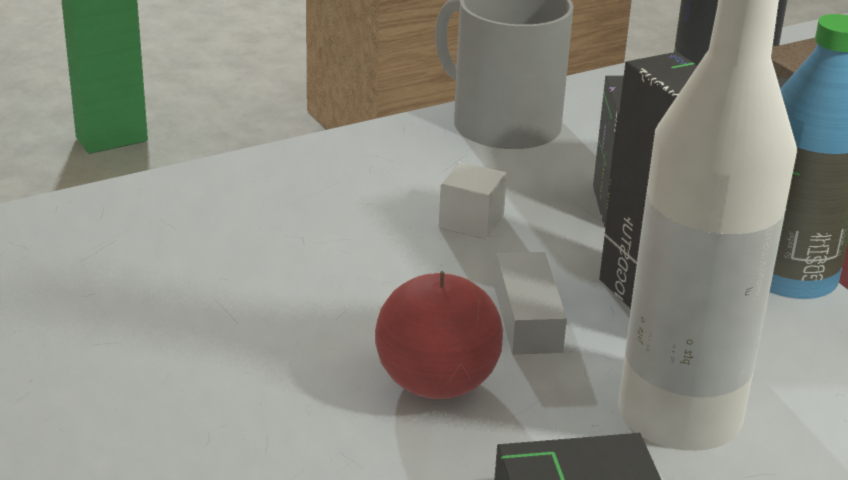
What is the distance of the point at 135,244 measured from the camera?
39.86 inches

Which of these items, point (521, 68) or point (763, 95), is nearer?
point (763, 95)

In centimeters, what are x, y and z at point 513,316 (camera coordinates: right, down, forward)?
(5.7, 4.8, 90.9)

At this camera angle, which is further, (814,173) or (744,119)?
(814,173)

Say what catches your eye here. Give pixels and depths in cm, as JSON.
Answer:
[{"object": "block", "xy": [529, 303], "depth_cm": 92.0}, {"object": "cube", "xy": [472, 200], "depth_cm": 102.2}]

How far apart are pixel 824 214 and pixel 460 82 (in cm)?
33.1

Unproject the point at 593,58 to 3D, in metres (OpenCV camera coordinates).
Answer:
(0.289, -0.309, 2.443)

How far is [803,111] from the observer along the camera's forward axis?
91.9cm

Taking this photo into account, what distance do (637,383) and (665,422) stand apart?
0.091ft

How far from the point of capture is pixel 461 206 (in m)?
1.03

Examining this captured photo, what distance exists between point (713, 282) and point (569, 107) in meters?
0.46

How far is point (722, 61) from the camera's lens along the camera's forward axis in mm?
740

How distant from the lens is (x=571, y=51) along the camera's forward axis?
2.41m

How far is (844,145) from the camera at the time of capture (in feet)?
3.02

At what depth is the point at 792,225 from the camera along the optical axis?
956 millimetres

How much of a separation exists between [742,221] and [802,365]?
0.20 metres

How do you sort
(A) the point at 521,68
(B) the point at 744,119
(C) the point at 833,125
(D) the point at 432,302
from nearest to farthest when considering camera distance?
(B) the point at 744,119
(D) the point at 432,302
(C) the point at 833,125
(A) the point at 521,68

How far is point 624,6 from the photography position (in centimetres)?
242.1
